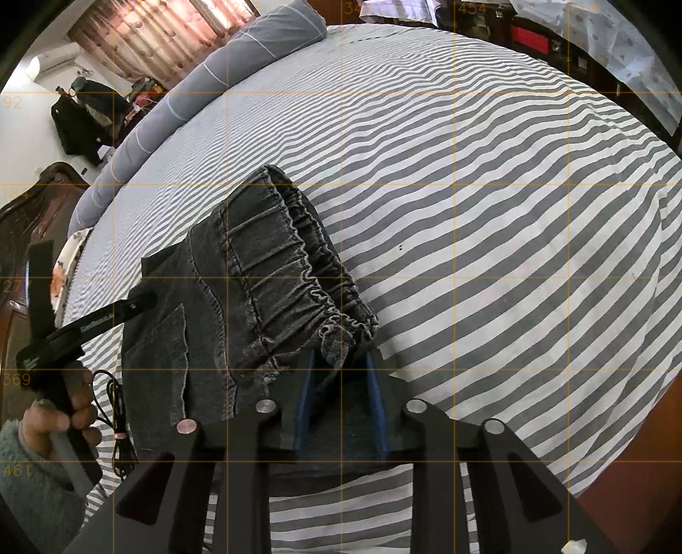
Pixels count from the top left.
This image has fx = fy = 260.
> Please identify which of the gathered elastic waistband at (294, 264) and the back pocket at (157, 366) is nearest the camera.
gathered elastic waistband
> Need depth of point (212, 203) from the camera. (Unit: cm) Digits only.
27.3
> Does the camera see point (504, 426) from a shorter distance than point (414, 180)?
yep
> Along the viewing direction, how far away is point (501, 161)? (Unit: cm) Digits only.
15.4
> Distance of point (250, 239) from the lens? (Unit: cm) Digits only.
15.2
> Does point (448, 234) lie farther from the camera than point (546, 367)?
yep
